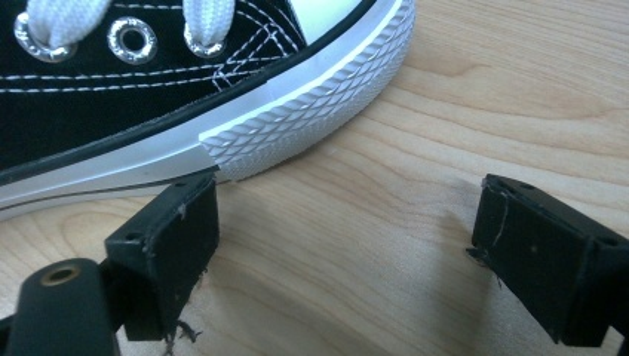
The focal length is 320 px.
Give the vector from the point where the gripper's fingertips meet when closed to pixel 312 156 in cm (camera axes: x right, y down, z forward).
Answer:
(-0.9, -1.4, 0.5)

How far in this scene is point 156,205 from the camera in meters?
0.069

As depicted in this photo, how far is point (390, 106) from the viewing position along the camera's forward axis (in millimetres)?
127

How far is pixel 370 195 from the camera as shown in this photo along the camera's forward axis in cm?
11.0

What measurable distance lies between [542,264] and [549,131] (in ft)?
0.244

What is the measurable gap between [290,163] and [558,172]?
0.312 feet

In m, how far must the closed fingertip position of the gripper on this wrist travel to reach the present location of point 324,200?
0.006

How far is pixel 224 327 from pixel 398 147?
0.082m

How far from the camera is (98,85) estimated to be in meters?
0.076

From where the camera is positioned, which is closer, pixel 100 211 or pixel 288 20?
pixel 288 20

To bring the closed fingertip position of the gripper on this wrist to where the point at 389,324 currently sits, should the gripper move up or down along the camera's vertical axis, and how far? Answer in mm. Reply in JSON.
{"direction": "down", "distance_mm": 35}

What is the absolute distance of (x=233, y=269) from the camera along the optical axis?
3.91 inches

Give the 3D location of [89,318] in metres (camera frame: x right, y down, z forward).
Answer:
(-0.032, 0.020, 0.045)

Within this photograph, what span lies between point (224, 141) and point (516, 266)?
0.080 m

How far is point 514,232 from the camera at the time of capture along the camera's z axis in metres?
0.077

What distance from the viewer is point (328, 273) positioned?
0.098 m

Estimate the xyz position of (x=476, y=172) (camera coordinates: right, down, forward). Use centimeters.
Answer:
(5.7, -0.2, 11.3)

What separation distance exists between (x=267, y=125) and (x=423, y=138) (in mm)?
62

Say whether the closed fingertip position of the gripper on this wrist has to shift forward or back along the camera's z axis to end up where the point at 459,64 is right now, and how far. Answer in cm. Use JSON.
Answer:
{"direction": "forward", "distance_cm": 2.5}

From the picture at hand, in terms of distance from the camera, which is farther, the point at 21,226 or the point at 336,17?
the point at 21,226

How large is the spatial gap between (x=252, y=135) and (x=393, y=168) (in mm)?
52

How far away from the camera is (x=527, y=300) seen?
2.91 inches

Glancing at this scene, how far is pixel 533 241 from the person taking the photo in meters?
0.071

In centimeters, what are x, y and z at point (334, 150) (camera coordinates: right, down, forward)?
(0.8, -1.0, 11.8)

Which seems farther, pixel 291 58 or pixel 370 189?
pixel 370 189
